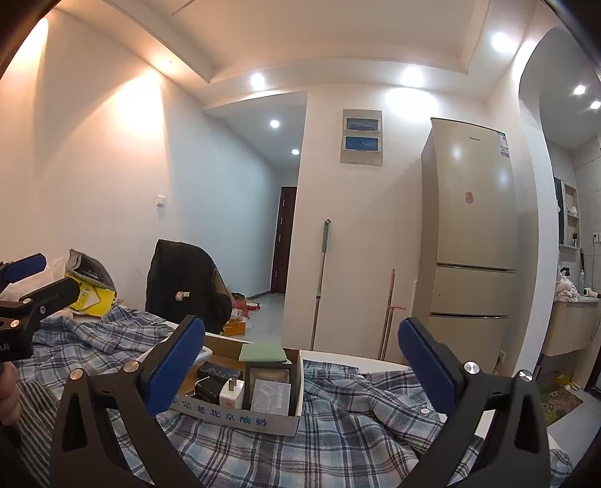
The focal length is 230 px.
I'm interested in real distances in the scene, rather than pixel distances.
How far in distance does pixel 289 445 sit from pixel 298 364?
0.545ft

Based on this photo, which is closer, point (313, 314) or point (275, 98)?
point (313, 314)

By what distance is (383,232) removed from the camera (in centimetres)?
153.1

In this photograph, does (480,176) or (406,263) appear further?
(406,263)

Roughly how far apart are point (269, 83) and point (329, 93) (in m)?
0.59

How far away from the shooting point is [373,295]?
59.90 inches

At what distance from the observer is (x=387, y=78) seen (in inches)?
57.65

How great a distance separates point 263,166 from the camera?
3.78 m

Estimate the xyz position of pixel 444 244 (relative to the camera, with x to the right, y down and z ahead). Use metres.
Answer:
(0.712, -0.032, 0.978)

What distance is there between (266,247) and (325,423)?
4094 millimetres

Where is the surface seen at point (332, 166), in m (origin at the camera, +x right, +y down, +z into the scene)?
(0.249, -0.643, 1.661)

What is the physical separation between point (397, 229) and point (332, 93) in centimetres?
130.8

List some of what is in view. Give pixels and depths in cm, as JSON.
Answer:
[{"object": "small white packet", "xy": [271, 399], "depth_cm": 24.2}]

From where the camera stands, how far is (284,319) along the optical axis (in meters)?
1.70

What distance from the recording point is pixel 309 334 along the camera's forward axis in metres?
1.63

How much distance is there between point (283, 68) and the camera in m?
1.53

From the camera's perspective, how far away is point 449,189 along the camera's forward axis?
0.97m

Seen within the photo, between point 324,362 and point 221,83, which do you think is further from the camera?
point 221,83
